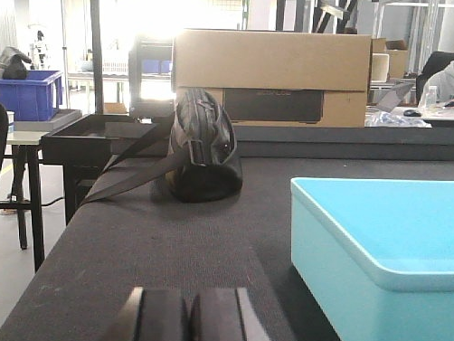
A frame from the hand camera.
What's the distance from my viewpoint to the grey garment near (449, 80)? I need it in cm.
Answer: Its depth is about 291.3 cm.
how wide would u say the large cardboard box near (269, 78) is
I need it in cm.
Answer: About 21.0 cm across.
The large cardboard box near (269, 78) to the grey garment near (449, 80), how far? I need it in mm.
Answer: My estimate is 2450 mm.
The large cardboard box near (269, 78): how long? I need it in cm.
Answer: 46.2 cm, roughly.
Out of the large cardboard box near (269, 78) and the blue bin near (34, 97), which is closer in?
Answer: Going with the large cardboard box.
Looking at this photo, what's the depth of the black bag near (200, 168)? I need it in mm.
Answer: Depth: 711 mm.
